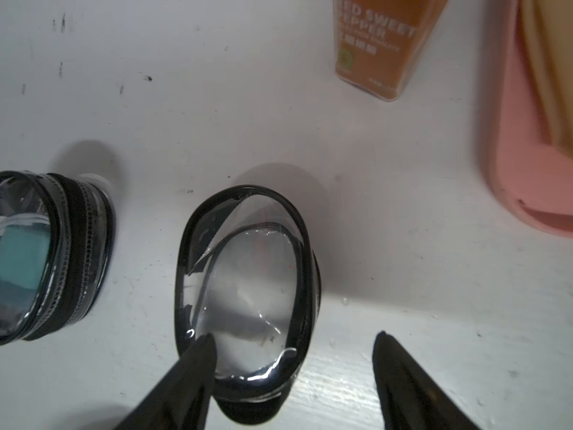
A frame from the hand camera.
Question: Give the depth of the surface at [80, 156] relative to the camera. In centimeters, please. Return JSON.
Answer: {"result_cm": 19.2}

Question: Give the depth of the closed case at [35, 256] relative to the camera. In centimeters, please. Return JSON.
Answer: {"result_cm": 15.0}

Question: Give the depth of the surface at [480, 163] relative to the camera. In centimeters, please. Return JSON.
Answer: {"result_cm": 13.1}

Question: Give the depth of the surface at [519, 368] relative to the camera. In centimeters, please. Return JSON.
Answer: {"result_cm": 12.5}

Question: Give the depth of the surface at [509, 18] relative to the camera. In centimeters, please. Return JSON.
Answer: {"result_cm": 12.2}

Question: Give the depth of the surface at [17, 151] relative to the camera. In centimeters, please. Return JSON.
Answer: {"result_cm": 20.6}

